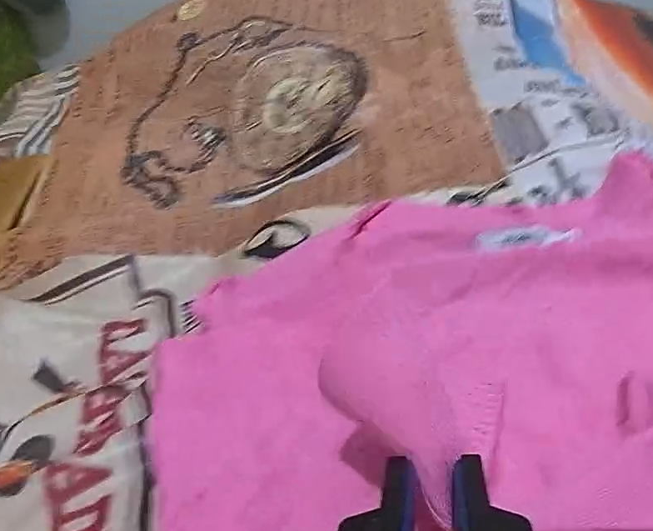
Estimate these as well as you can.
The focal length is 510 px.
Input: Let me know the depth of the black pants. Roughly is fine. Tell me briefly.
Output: I'd need a view that shows the black pants, and this one doesn't.
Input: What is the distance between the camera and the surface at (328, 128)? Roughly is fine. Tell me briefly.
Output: From the lens, the surface at (328, 128) is about 39 centimetres away.
